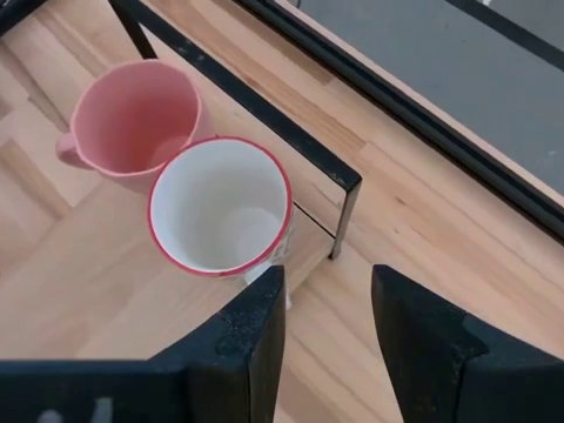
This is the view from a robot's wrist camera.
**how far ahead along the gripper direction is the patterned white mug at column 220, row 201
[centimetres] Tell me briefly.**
Estimated 14.9 cm.

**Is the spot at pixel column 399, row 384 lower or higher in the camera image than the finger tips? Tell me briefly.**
The spot at pixel column 399, row 384 is lower in the camera image.

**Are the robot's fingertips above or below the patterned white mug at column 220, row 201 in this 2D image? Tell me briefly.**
In the 2D image, the robot's fingertips are below the patterned white mug at column 220, row 201.

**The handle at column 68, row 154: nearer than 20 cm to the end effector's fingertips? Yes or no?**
No

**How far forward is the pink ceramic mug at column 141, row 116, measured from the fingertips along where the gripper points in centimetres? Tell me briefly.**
About 19.9 cm.

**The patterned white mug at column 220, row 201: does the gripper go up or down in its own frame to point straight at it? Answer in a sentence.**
In the tool frame, pointing straight at the patterned white mug at column 220, row 201 requires the gripper to move down.

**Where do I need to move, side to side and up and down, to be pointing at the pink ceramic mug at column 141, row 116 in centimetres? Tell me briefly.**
Roughly 13.0 cm to the left and 2.4 cm up.

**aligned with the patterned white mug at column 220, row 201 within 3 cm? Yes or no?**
No

